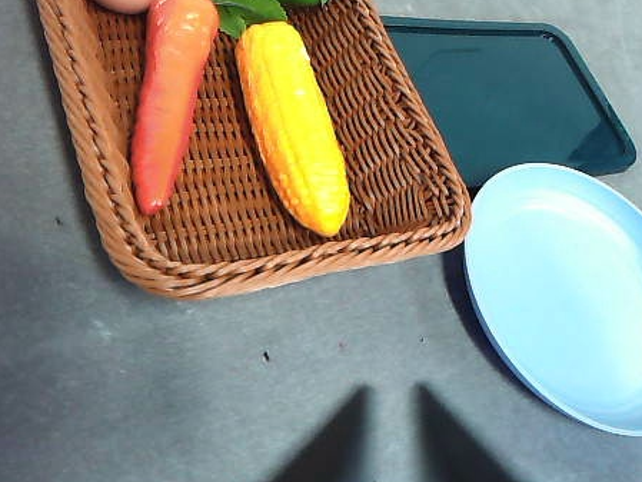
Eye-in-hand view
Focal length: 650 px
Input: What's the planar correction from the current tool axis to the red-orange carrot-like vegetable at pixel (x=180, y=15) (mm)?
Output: left by 120 mm, up by 63 mm
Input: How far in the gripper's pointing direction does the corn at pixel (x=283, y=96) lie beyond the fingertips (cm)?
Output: approximately 26.2 cm
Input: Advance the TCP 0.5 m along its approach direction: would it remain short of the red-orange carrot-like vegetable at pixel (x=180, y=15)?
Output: no
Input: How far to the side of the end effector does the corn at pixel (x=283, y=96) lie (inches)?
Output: left by 2.5 in
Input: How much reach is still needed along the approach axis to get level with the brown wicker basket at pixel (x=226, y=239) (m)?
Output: approximately 0.228 m
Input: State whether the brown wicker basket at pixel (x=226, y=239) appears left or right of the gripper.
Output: left
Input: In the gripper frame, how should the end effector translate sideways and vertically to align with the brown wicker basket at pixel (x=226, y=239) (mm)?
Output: left by 92 mm, down by 51 mm
